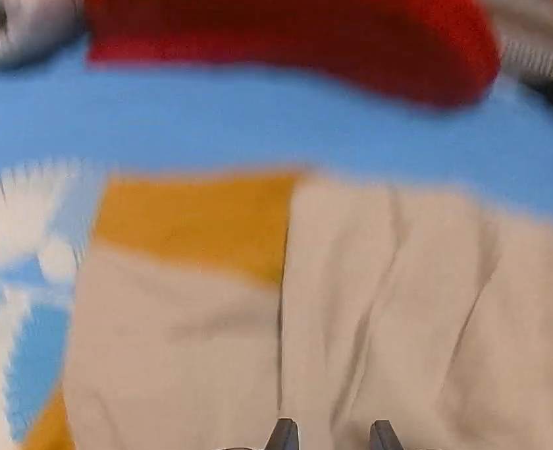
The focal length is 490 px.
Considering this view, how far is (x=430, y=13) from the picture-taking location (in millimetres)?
528

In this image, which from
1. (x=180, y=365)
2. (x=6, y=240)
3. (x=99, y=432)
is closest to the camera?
(x=99, y=432)

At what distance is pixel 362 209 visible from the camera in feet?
1.188

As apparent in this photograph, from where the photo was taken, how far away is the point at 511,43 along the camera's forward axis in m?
1.034

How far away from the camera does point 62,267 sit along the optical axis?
33.9cm

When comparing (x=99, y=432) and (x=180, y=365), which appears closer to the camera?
(x=99, y=432)

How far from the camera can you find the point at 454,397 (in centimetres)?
28.0

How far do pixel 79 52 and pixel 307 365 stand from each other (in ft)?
1.869

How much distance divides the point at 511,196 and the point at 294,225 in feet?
1.039

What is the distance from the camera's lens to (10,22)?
0.505 meters

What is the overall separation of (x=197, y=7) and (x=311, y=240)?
0.387 m

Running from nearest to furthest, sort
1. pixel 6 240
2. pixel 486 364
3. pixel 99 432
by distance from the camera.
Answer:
pixel 99 432
pixel 486 364
pixel 6 240

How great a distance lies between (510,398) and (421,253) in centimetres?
12.7

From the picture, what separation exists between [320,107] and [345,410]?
16.07 inches

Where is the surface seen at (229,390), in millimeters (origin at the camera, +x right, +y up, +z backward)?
(-27, -87, -252)

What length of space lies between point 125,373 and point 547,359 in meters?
0.295

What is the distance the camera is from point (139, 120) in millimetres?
504

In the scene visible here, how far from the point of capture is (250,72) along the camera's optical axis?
0.626 meters

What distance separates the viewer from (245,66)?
61.8cm

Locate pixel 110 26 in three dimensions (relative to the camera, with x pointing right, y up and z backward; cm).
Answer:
(-21.8, 26.3, -57.8)

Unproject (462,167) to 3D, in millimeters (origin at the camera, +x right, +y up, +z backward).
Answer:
(213, 72, -542)

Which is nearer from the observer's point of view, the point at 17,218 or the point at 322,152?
the point at 17,218

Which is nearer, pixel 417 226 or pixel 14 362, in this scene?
pixel 14 362
